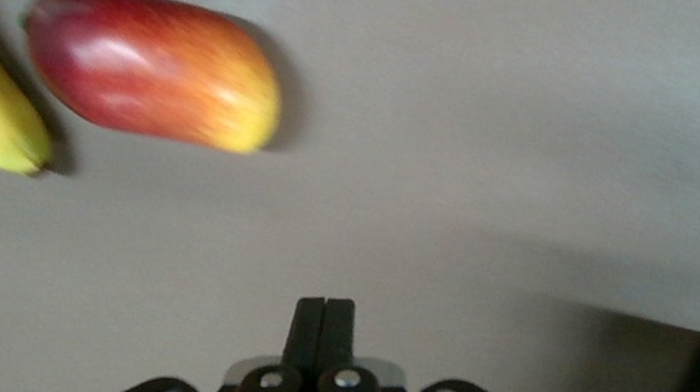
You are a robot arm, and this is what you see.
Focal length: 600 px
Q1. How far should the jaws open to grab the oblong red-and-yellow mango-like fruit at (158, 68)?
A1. 6.0 centimeters

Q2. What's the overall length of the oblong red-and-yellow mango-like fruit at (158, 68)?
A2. 11.5 centimeters

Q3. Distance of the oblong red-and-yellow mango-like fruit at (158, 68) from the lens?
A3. 25.2 centimeters

